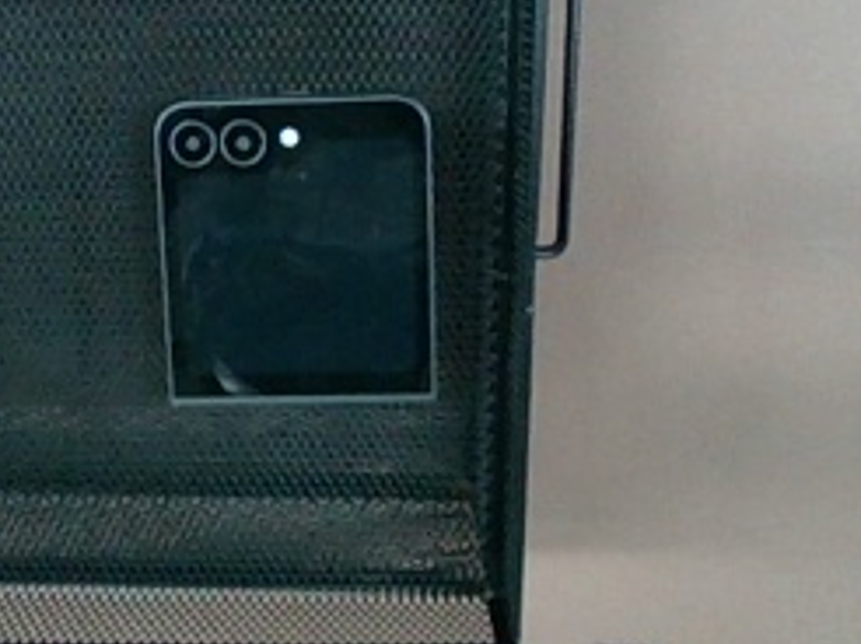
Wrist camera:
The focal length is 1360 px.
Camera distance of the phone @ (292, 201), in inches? 14.0
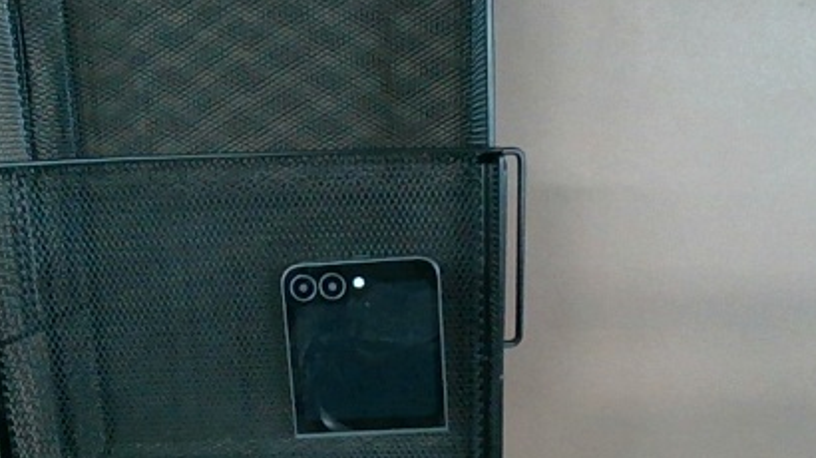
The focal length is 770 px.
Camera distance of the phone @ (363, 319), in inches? 13.8
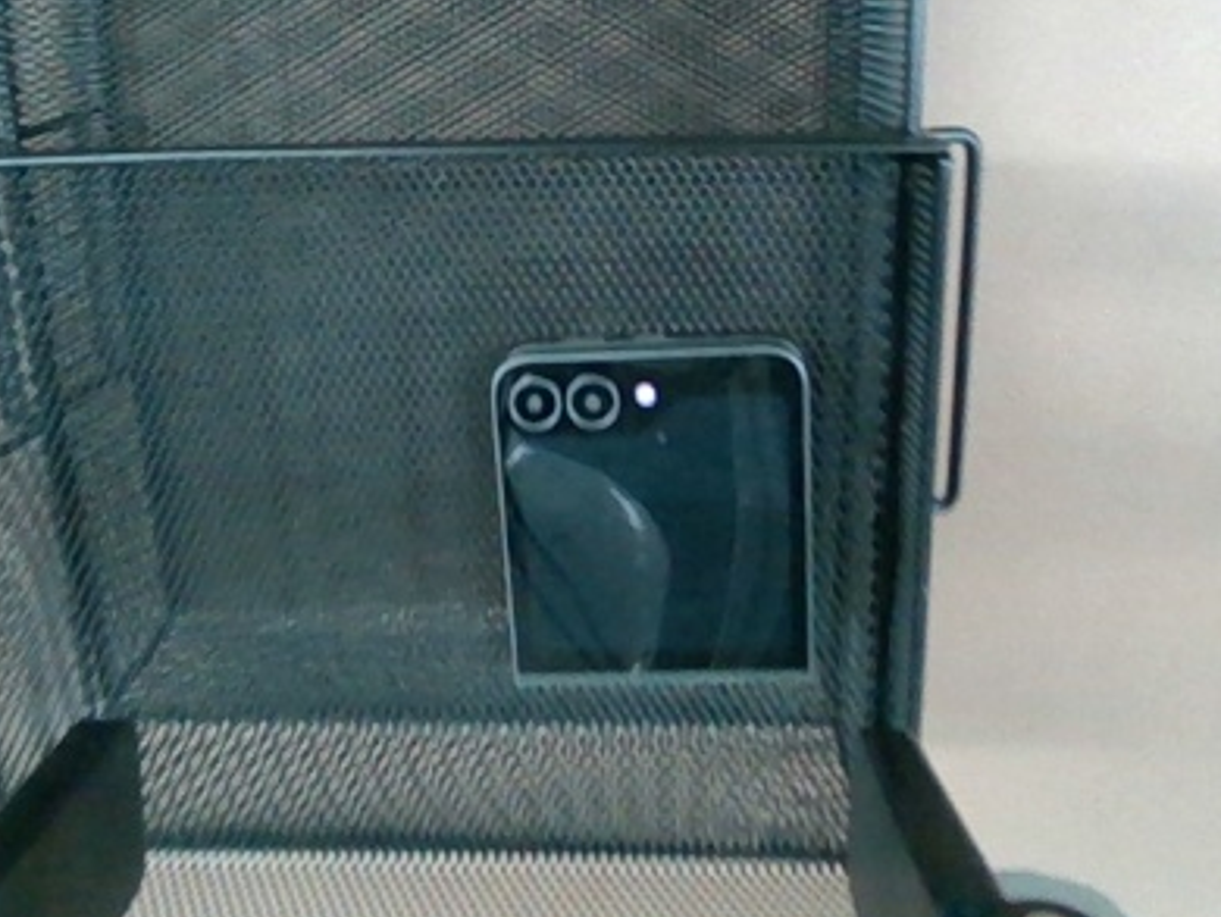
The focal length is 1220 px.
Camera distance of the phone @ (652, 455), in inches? 11.0
